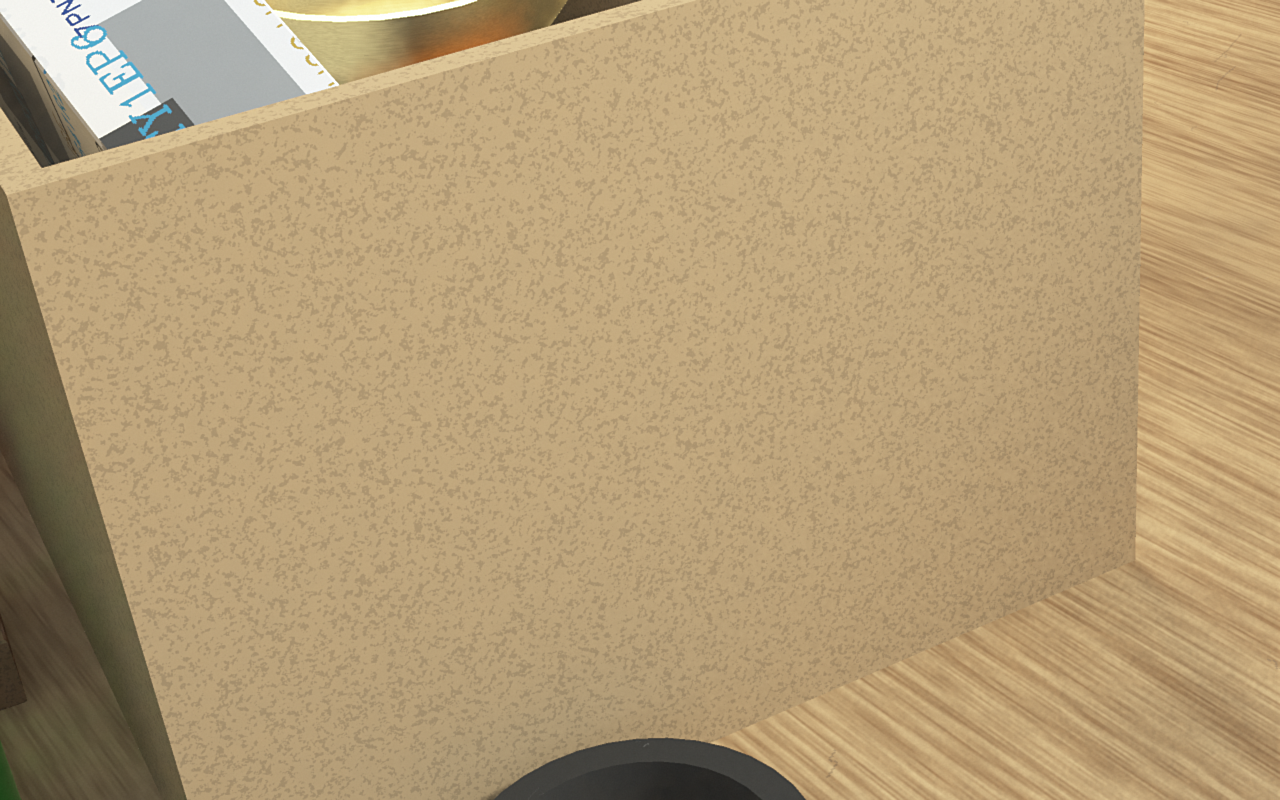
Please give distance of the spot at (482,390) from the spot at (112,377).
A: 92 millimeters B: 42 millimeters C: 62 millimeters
A: 92 millimeters
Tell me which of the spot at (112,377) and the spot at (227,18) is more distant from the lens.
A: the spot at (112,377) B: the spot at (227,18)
B: the spot at (227,18)
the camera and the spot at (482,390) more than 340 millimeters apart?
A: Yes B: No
A: Yes
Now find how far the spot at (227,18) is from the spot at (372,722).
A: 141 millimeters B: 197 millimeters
B: 197 millimeters
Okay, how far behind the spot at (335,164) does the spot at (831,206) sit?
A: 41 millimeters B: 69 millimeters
B: 69 millimeters
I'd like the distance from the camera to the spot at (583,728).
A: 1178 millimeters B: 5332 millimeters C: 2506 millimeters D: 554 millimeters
D: 554 millimeters
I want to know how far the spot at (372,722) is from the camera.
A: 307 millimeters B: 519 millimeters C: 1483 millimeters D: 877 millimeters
B: 519 millimeters
